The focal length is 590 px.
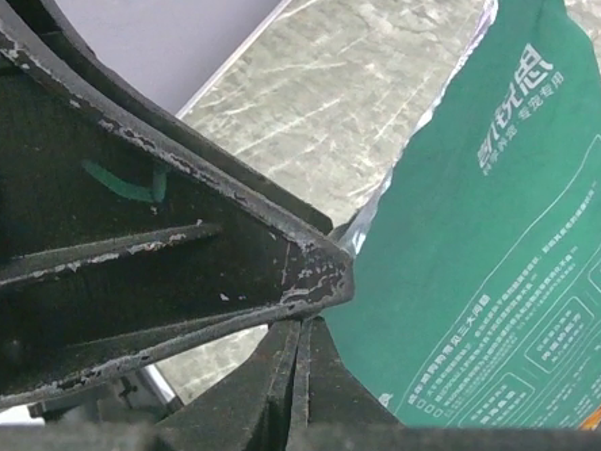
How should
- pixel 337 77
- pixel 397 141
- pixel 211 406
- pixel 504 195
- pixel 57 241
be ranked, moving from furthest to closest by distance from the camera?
pixel 337 77
pixel 397 141
pixel 504 195
pixel 57 241
pixel 211 406

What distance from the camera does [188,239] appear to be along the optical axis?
0.124m

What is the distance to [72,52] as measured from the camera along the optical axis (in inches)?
5.35

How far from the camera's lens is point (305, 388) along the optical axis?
92mm

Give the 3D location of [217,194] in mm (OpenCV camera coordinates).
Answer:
(-17, -6, 125)

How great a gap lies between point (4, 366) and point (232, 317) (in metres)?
0.046

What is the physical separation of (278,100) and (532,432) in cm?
60.1

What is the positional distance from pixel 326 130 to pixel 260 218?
465mm

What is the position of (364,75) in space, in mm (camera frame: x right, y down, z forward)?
(64, -148, 585)

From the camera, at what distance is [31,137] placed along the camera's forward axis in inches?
4.49

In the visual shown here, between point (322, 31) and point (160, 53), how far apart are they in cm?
17.5

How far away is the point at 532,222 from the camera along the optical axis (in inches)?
7.29

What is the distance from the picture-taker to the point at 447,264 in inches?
6.66

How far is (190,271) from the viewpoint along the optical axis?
0.423ft

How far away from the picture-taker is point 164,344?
12.6 centimetres

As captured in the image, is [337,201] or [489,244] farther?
[337,201]

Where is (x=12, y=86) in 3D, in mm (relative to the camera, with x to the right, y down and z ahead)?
(-53, -25, 110)

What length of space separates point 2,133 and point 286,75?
52.8 cm

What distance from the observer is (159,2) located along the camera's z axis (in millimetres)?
600

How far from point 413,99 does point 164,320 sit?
1.541 ft

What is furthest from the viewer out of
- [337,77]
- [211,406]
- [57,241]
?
[337,77]

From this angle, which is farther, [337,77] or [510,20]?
[337,77]

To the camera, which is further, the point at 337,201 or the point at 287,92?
the point at 287,92
